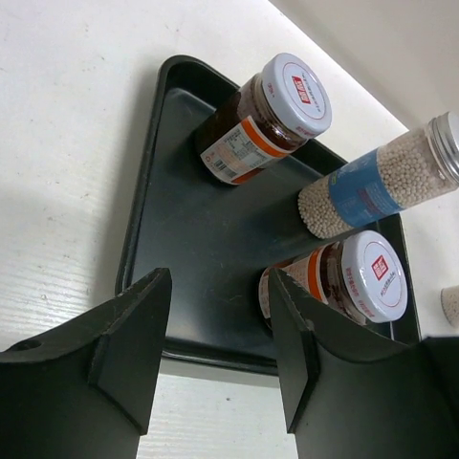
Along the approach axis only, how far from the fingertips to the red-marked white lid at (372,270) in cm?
5.1 centimetres.
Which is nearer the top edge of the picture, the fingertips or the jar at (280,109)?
The jar at (280,109).
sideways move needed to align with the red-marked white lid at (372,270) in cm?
9.6 centimetres to the right.
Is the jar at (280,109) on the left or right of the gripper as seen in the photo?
Right.
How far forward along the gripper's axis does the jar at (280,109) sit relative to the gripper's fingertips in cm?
13.4 centimetres.
